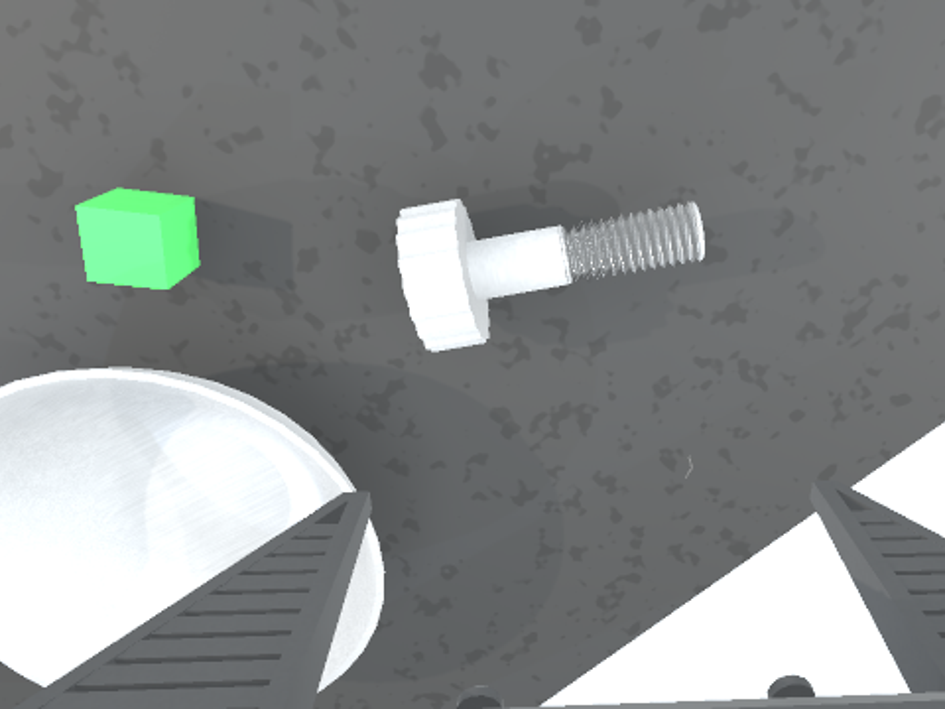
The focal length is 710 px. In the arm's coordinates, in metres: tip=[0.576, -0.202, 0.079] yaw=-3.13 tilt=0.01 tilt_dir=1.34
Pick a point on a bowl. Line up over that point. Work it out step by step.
Bowl: pixel (121, 511)
Where the gripper would land: (566, 265)
Offset right in the picture ≈ -0.184 m
Offset up in the picture ≈ -0.102 m
Picture right, in the arm's axes = (cos(yaw), sin(yaw)) = (cos(-3.13), sin(-3.13)) = (-1.000, -0.012)
Picture up, in the arm's axes = (-sin(yaw), cos(yaw)) = (0.012, -1.000)
Move = offset right * picture right + offset up * picture up = -0.184 * (-1.000, -0.012) + (-0.102) * (0.012, -1.000) = (0.183, 0.104) m
Target = tip + move = (0.576, -0.202) + (0.183, 0.104) = (0.759, -0.098) m
Length of the move = sqrt(0.183^2 + 0.104^2) = 0.210 m
Lined up already (within 0.02 m)? 0.210 >= 0.02, so no
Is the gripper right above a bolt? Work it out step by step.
Bolt: pixel (520, 262)
Where the gripper would land: (566, 265)
Offset right in the picture ≈ -0.016 m
Offset up in the picture ≈ 0.012 m
Picture right, in the arm's axes = (cos(yaw), sin(yaw)) = (cos(-3.13), sin(-3.13)) = (-1.000, -0.012)
Picture up, in the arm's axes = (-sin(yaw), cos(yaw)) = (0.012, -1.000)
Move = offset right * picture right + offset up * picture up = -0.016 * (-1.000, -0.012) + 0.012 * (0.012, -1.000) = (0.016, -0.012) m
Target = tip + move = (0.576, -0.202) + (0.016, -0.012) = (0.592, -0.214) m
Length of the move = sqrt(0.016^2 + (-0.012)^2) = 0.02000 m
Lined up (within 0.02 m)? 0.02000 >= 0.02, so no
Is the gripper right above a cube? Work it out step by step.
Cube: pixel (138, 237)
Where the gripper would land: (566, 265)
Offset right in the picture ≈ -0.136 m
Offset up in the picture ≈ 0.020 m
Picture right, in the arm's axes = (cos(yaw), sin(yaw)) = (cos(-3.13), sin(-3.13)) = (-1.000, -0.012)
Picture up, in the arm's axes = (-sin(yaw), cos(yaw)) = (0.012, -1.000)
Move = offset right * picture right + offset up * picture up = -0.136 * (-1.000, -0.012) + 0.020 * (0.012, -1.000) = (0.136, -0.018) m
Target = tip + move = (0.576, -0.202) + (0.136, -0.018) = (0.712, -0.220) m
Length of the move = sqrt(0.136^2 + (-0.018)^2) = 0.137 m
Lined up (within 0.02 m)? 0.137 >= 0.02, so no
